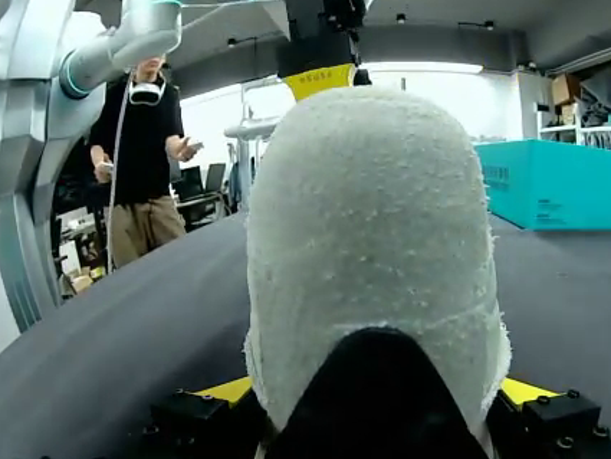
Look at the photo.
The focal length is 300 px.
(1) Does the gap between the lens and the point at (x=193, y=207) exceed 100 centimetres? Return a boolean.
Solution: True
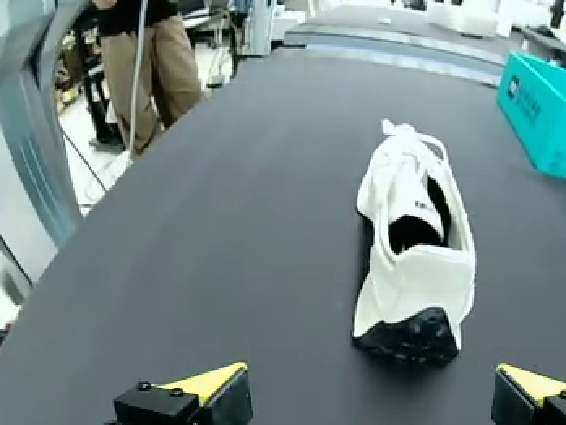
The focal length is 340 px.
(2) Does the gap between the lens and the point at (x=164, y=294) exceed 70 centimetres? Return a boolean.
Solution: False
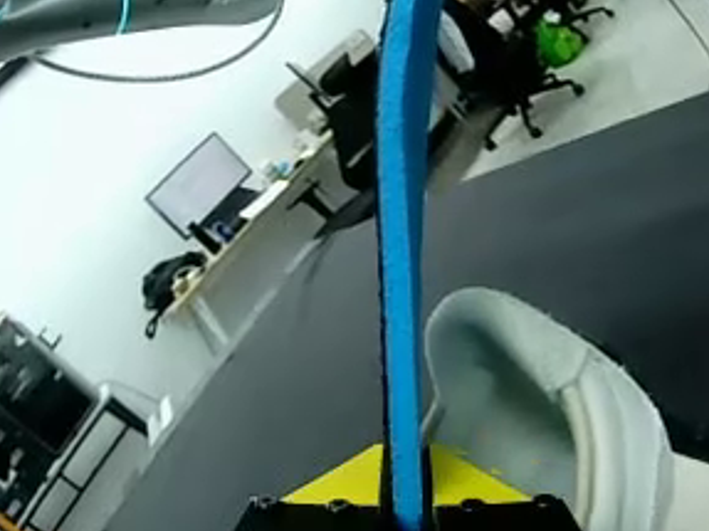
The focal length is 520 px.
(3) Does the gap between the lens and the point at (x=569, y=8) exceed 160 centimetres? Return a boolean.
Solution: True
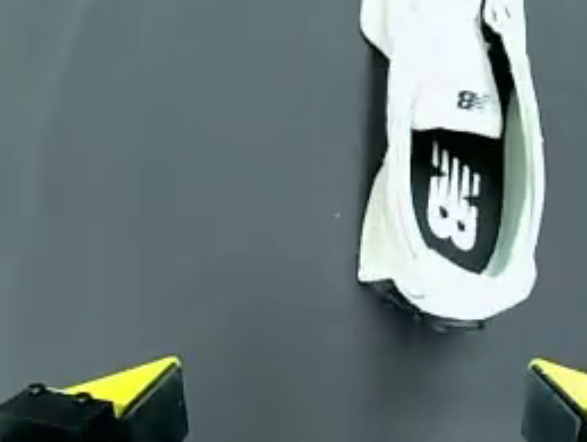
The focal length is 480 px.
(4) Does the gap between the lens and the point at (x=418, y=327) exceed 12 centimetres? Return a boolean.
Solution: True
